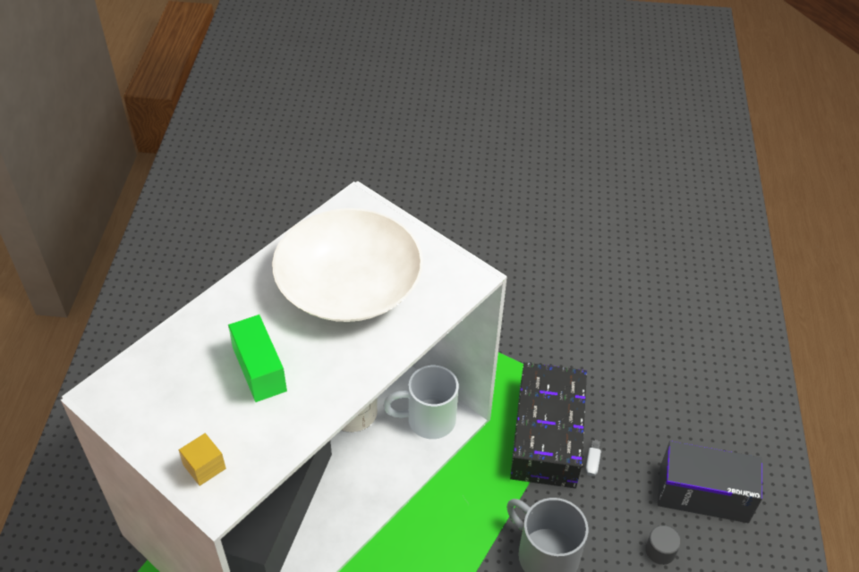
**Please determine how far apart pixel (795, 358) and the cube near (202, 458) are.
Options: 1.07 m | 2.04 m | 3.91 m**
2.04 m

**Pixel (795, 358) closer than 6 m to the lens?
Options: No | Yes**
Yes

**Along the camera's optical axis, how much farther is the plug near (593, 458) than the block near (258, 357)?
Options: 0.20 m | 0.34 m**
0.34 m

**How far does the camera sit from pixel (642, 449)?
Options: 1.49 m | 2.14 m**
1.49 m

